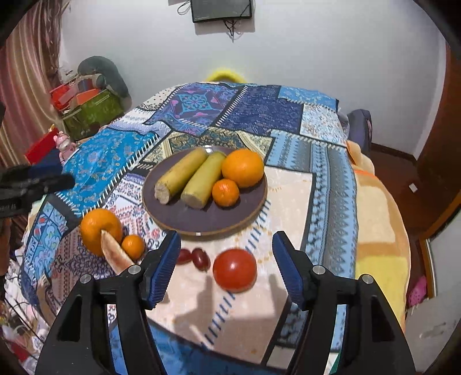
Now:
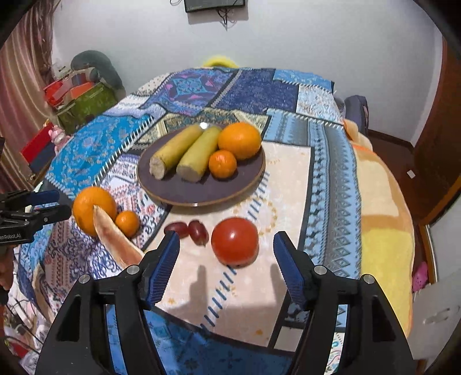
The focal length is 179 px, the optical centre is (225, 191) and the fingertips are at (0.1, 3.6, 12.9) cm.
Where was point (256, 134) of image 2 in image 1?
[259, 161]
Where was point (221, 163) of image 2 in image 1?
[224, 193]
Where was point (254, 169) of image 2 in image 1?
[256, 197]
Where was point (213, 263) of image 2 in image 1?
[214, 288]
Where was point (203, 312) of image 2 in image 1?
[203, 331]
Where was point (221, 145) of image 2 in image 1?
[224, 173]
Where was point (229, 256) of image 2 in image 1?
[229, 284]
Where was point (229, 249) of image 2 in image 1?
[229, 278]
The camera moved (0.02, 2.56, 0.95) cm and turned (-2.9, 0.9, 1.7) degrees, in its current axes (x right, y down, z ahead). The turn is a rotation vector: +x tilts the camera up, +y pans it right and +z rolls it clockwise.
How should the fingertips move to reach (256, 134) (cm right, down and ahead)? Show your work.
Match in image 1: (259, 161)
Lens distortion: too large to triangulate
Depth by eye ~ 24.3 cm
Right of the camera ~ 4.5 cm
Down from the camera ~ -8.1 cm
From the fingertips = (right, down, depth) - fingertips = (4.5, -8.1, 24.3) - (0.1, 3.6, 12.9) = (4.4, -11.7, 11.4) cm
Between the fingers? no
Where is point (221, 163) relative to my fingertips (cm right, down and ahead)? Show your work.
Match in image 1: (224, 193)
Lens distortion: small
Without the rotation = (224, 193) rotated by (2.9, -0.9, -1.7) degrees = (221, 184)
Shift in y = 184 - 163 = 21 px
Pixels from centre = 184 - 191 = -7 px
Depth = (focal length * move down - pixels from centre * move ahead) / shift = (179 * 2.56 - (-7) * 0.95) / 21 = (458.24 - (-6.65)) / 21 = 464.89 / 21 = 22.1 cm
Right of the camera = (x - centre x) * depth / focal length = (221 - 225) * 22.1 / 179 = -0.5 cm
Down from the camera = (y - centre y) * depth / focal length = (163 - 191) * 22.1 / 179 = -3.5 cm
From the fingertips = (right, down, depth) - fingertips = (-0.5, -3.5, 22.1) - (0.1, 3.6, 12.9) = (-0.6, -7.1, 9.2) cm
Between the fingers? no
